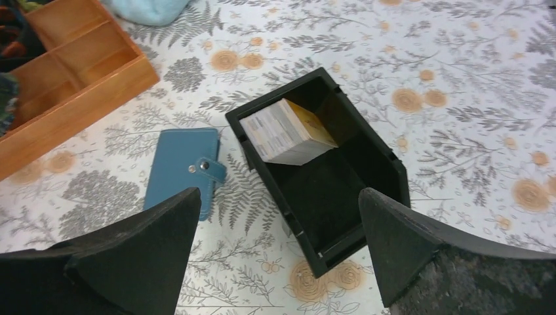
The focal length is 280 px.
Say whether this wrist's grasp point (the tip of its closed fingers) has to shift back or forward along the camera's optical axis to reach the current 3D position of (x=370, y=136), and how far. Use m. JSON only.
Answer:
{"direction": "forward", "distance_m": 0.129}

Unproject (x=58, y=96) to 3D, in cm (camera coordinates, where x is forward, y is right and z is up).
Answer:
(38.7, -30.7, 8.8)

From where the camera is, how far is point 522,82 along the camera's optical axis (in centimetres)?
39.6

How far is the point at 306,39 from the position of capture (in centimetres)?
42.8

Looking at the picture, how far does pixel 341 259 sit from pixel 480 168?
0.219 metres

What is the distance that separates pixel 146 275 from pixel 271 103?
229 millimetres

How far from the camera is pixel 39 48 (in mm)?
360

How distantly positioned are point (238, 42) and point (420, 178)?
317 mm

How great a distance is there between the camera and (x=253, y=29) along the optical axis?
43.5 cm

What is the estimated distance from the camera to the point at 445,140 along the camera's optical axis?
361mm

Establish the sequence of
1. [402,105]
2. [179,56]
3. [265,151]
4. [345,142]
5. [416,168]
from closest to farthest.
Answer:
1. [265,151]
2. [345,142]
3. [416,168]
4. [402,105]
5. [179,56]

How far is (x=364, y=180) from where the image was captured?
33.0 centimetres

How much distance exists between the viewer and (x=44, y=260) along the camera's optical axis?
5.3 centimetres

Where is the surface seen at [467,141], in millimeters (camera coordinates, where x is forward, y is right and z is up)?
(361, 240, 25)

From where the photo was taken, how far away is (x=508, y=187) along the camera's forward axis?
337 millimetres

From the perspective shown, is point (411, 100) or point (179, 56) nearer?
point (411, 100)

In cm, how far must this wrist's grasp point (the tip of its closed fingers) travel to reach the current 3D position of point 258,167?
11.6

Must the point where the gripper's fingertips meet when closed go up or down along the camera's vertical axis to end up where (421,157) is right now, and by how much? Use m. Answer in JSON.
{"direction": "up", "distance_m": 0.023}

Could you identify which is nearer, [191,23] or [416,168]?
[416,168]

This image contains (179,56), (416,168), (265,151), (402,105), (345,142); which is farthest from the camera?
(179,56)

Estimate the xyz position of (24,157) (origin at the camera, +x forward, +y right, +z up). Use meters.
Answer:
(0.340, -0.310, 0.004)

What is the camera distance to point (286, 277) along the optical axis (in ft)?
0.985

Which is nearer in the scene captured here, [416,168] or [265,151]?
[265,151]

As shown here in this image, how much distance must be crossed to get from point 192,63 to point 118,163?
17.3 cm

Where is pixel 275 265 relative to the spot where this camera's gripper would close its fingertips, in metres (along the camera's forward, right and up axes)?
(0.156, -0.005, -0.094)

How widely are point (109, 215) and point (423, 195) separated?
368mm

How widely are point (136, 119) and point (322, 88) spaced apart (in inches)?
9.74
